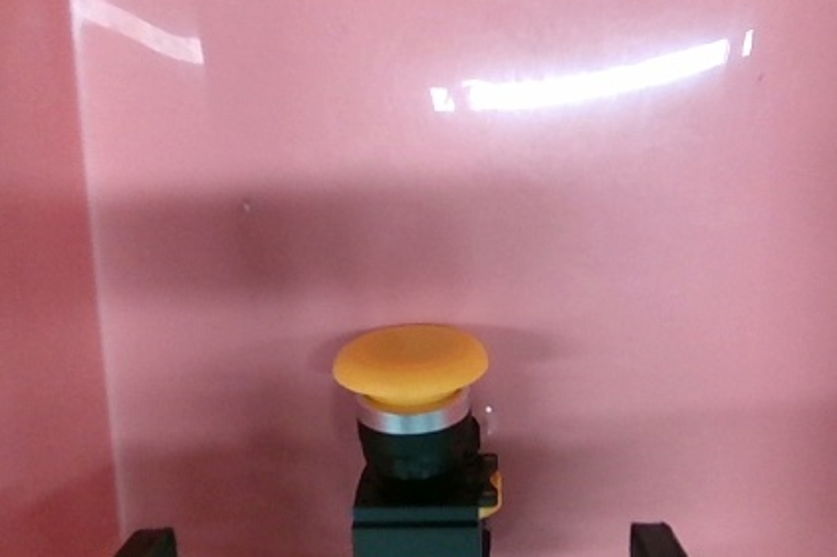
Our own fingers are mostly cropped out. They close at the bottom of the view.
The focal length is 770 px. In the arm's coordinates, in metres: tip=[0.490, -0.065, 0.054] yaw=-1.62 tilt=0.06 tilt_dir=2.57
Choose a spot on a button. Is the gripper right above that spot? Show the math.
Button: pixel (415, 456)
Going straight down, the gripper lands at: (414, 479)
Gap right in the picture ~ 0.000 m
Gap up in the picture ~ 0.006 m
Picture right, in the arm's axes = (cos(yaw), sin(yaw)) = (cos(-1.62), sin(-1.62)) = (-0.049, -0.999)
Picture up, in the arm's axes = (-sin(yaw), cos(yaw)) = (0.999, -0.049)
Move = gap right * picture right + gap up * picture up = 0.000 * (-0.049, -0.999) + 0.006 * (0.999, -0.049) = (0.006, 0.000) m
Target = tip + move = (0.490, -0.065) + (0.006, 0.000) = (0.496, -0.065) m
Distance to move = sqrt(0.006**2 + 0.000**2) = 0.006 m
Lined up (within 0.02 m)? 0.006 < 0.02, so yes
